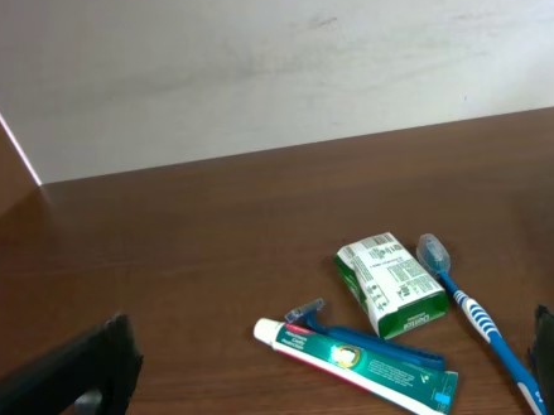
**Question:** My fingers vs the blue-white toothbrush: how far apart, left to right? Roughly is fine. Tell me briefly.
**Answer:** Looks like 8 centimetres right.

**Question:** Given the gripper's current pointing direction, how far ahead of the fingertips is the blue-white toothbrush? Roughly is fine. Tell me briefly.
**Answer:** The blue-white toothbrush: 21 centimetres.

